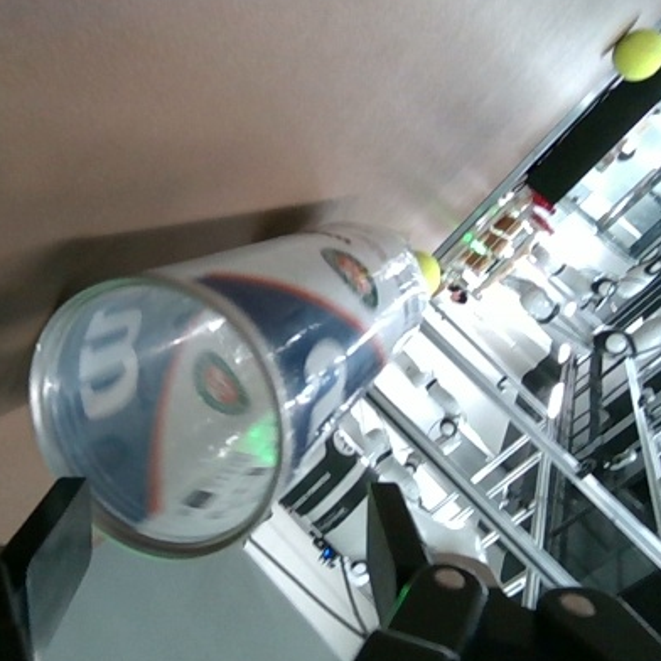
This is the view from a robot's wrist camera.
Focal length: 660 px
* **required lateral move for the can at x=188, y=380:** left
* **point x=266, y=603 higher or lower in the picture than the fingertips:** lower
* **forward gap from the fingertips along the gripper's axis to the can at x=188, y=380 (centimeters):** 2.5
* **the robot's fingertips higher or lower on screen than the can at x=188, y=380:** lower
